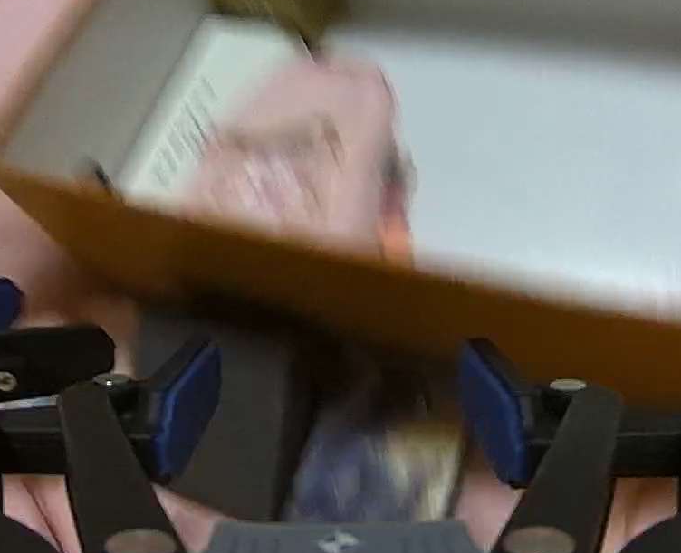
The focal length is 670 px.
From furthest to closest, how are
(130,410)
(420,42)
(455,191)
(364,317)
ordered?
(420,42)
(455,191)
(364,317)
(130,410)

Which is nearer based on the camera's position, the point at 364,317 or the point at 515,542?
the point at 515,542

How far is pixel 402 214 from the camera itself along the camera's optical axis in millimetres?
320

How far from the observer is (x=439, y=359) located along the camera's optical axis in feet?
0.831

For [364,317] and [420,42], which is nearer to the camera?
[364,317]

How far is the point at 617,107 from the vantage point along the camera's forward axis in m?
0.321

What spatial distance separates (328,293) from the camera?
222 mm

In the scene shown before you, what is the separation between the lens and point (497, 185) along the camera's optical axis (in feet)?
1.048

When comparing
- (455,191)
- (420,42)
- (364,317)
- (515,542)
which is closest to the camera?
(515,542)

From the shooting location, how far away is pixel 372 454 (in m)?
0.251

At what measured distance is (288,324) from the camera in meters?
0.253

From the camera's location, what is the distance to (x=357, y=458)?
0.827ft

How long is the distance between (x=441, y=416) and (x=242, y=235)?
105mm

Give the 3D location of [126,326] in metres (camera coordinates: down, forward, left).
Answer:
(0.026, 0.320, 0.104)

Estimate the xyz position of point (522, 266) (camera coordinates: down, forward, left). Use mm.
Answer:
(-3, 298, -82)

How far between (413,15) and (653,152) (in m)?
0.164

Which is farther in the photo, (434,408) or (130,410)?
(434,408)

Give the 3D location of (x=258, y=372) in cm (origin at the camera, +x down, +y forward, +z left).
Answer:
(3.6, 24.9, 3.0)

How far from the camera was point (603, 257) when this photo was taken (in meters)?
0.290

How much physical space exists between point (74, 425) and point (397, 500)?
0.179 metres

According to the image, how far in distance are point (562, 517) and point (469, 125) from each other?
11.62 inches

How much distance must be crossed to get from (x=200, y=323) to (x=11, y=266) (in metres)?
0.106

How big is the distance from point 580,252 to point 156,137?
0.739 feet
